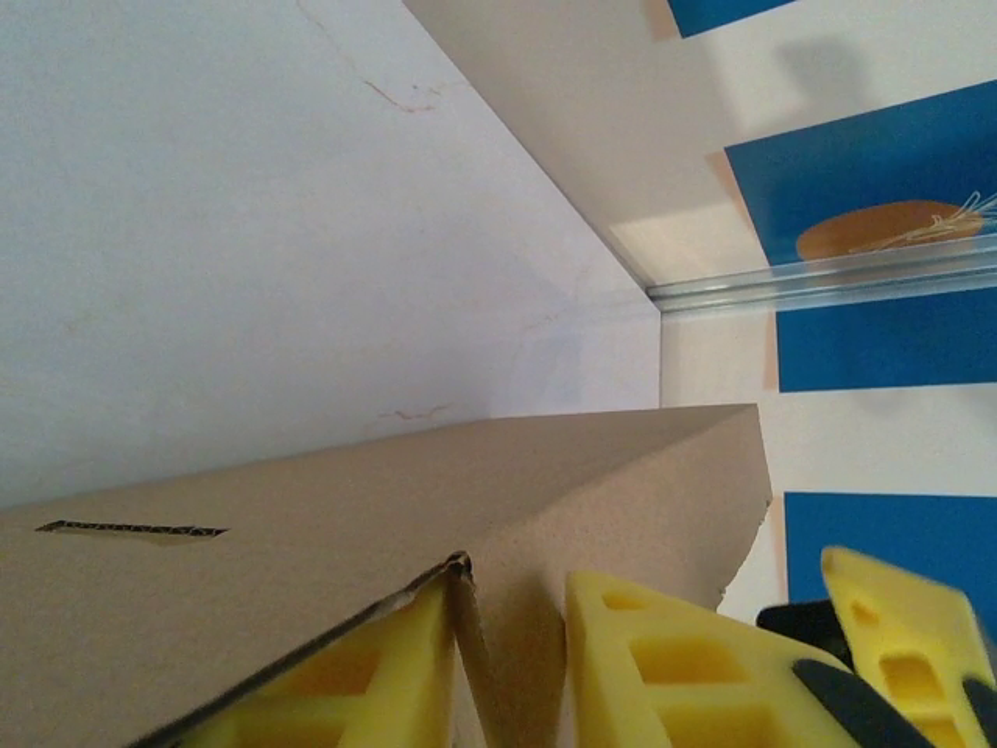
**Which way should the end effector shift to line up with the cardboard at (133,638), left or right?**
Left, as far as I can tell.

